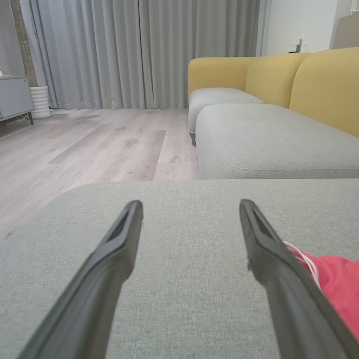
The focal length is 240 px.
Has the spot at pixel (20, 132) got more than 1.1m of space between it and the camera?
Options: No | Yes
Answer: Yes
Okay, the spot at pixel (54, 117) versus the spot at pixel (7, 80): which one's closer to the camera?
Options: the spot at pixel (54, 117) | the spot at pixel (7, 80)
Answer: the spot at pixel (7, 80)
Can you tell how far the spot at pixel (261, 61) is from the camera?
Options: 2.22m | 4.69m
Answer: 2.22m
